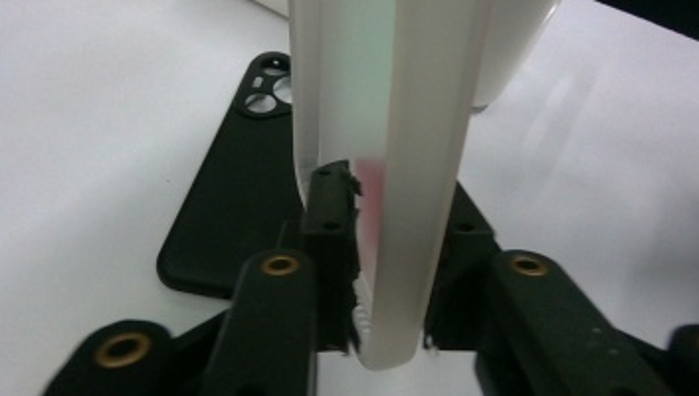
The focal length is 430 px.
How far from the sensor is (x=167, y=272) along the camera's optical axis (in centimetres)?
17.7

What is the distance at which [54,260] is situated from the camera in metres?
0.182

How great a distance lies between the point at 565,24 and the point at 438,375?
329 millimetres

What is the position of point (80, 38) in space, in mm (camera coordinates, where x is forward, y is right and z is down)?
(276, -179, -106)

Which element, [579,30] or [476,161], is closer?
[476,161]

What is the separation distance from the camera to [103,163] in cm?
21.7

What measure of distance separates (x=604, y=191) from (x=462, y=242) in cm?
21.2

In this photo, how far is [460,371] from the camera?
178mm

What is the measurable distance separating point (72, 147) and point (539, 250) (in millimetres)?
248

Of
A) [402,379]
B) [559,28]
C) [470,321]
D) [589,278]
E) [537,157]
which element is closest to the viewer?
[470,321]

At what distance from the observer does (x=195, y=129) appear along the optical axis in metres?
0.239

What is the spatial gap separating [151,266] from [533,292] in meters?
0.166

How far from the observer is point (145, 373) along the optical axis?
55 mm

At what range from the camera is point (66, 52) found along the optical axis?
0.871ft

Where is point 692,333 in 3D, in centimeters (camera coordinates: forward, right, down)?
(6.4, 5.0, 2.0)

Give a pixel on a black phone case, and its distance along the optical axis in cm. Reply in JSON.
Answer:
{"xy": [236, 204], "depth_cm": 20.1}

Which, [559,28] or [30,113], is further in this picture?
[559,28]

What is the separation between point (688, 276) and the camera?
223mm
